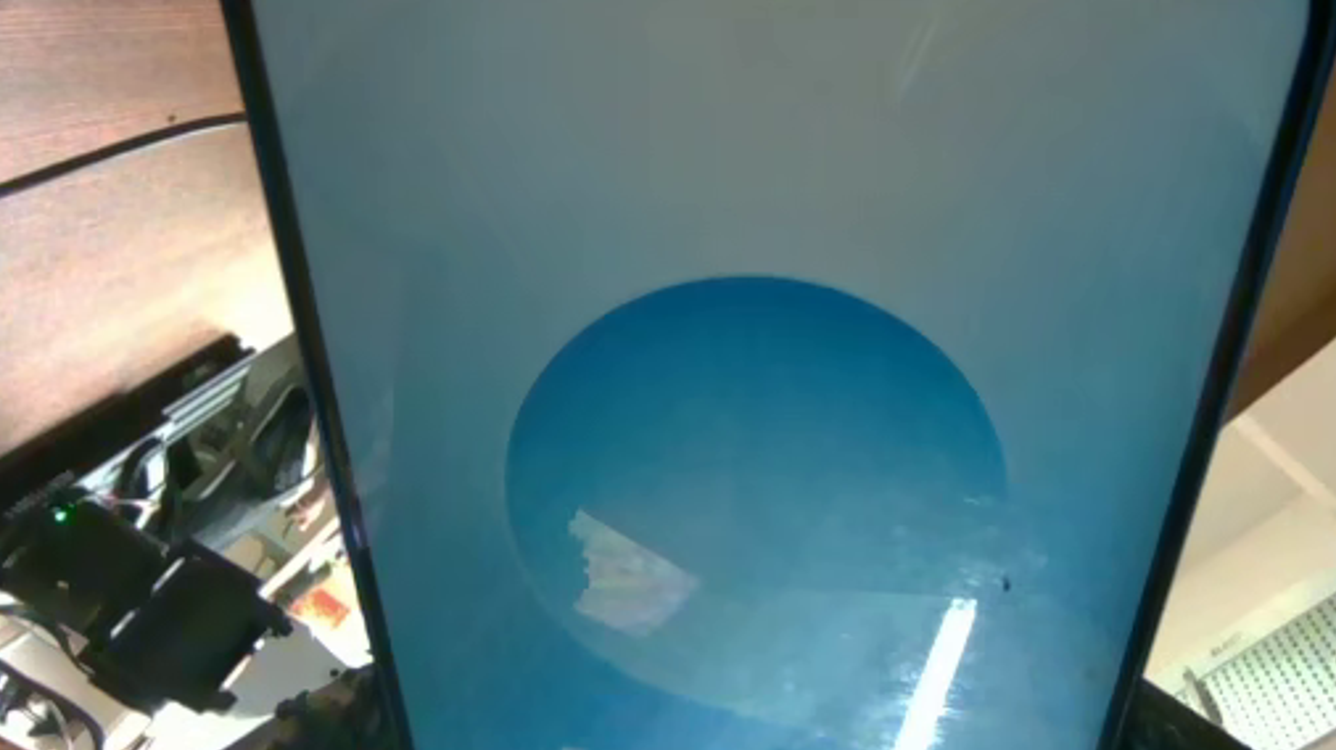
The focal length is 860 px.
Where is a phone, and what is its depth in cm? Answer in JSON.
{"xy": [777, 215], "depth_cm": 6.9}
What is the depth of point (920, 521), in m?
0.08
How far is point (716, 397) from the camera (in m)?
0.08
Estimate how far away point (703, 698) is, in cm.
9.1
